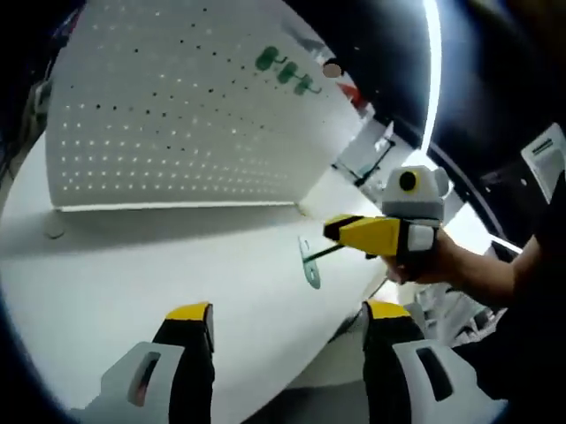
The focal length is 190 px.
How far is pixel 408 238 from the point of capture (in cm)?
12.3

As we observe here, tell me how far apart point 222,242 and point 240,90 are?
0.899 feet

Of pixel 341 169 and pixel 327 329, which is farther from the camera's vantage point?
pixel 341 169

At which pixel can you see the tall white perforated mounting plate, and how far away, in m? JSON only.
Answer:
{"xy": [177, 115], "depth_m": 0.205}

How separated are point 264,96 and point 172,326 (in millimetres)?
326

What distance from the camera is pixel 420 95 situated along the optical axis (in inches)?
93.30

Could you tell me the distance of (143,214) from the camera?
0.270 m

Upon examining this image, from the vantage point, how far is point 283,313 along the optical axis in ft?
1.009

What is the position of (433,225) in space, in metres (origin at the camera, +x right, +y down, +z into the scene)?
(0.149, 0.010, 0.147)

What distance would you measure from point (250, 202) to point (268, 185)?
0.221 feet

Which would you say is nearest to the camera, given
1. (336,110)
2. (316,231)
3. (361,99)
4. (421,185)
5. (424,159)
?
(421,185)

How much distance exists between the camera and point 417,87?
221.0 cm

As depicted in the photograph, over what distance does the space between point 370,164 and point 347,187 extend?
2.964ft

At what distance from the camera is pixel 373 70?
8.403 ft

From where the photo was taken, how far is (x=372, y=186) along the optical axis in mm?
3402

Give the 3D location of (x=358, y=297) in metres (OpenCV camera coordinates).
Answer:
(0.209, 0.233, 0.477)

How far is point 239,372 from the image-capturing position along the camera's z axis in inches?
7.23
